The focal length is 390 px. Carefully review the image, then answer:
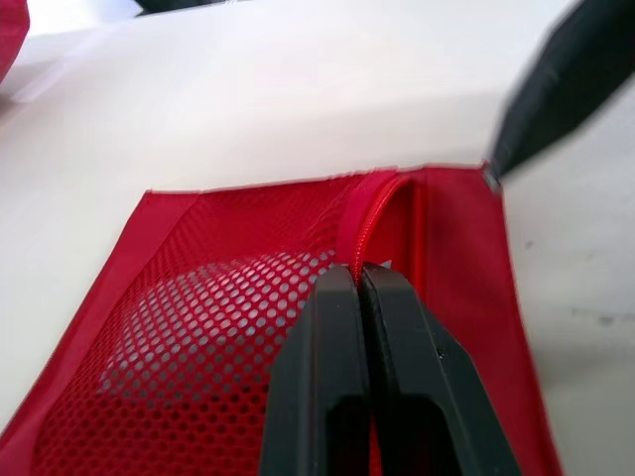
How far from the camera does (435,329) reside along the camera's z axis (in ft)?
0.22

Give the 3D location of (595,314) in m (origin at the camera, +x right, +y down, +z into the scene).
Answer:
(0.088, 0.023, 0.124)

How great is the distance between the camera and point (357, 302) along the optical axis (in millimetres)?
72

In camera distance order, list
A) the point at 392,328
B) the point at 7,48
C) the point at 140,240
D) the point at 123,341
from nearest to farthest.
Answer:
1. the point at 392,328
2. the point at 123,341
3. the point at 140,240
4. the point at 7,48

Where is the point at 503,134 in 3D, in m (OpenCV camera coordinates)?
(0.050, -0.029, 0.105)

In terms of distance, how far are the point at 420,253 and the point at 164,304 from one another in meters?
0.09

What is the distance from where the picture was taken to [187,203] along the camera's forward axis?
193 millimetres

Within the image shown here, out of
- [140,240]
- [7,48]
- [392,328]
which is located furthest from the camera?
[7,48]

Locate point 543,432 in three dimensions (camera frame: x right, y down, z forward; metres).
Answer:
(0.060, 0.051, 0.104)

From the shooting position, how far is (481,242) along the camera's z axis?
0.444ft

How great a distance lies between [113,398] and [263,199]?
0.10 metres

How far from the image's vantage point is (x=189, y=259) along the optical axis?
0.521ft

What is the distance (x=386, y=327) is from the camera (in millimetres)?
65

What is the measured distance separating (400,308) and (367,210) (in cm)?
4.5

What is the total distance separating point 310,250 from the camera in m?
0.13

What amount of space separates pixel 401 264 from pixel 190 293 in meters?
0.07

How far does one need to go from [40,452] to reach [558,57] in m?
0.19

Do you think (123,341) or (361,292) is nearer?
(361,292)

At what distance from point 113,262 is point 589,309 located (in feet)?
0.63

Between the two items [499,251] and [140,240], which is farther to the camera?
[140,240]

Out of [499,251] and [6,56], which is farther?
[6,56]

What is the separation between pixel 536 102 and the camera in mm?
102

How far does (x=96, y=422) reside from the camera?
0.12 m
